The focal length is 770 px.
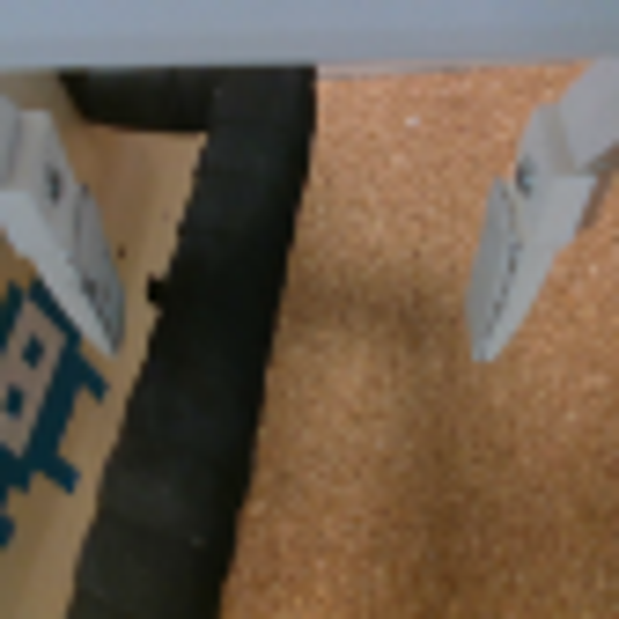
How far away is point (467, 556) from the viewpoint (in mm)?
292

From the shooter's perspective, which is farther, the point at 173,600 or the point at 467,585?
the point at 467,585

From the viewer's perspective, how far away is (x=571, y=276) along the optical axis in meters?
0.34

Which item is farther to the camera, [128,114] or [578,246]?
[578,246]

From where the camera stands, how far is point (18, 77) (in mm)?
218

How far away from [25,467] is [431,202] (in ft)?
0.76

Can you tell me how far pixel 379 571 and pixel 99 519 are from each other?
16.7cm

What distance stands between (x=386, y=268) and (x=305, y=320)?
0.05 metres

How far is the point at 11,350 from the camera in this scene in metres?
0.22

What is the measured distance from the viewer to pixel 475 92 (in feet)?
1.35

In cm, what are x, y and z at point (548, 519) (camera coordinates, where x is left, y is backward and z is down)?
(-8.7, -29.3, 7.8)

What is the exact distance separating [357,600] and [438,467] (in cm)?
6.0

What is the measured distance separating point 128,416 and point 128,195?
5.23 inches

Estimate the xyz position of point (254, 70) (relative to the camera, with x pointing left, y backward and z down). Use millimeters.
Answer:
(17, -215, -67)

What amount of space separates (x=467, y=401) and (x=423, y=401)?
0.72 inches

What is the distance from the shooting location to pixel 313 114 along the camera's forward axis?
0.22 meters

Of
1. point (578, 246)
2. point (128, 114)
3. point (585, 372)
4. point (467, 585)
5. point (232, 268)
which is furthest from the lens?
point (578, 246)

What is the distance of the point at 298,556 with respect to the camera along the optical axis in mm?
304

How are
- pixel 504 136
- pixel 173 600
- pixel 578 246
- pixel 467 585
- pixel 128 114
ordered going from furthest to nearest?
pixel 504 136, pixel 578 246, pixel 467 585, pixel 128 114, pixel 173 600

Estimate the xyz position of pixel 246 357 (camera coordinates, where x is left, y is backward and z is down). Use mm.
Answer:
(16, -173, 10)

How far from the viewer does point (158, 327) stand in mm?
177

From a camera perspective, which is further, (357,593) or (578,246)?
(578,246)

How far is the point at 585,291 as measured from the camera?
34.0 centimetres
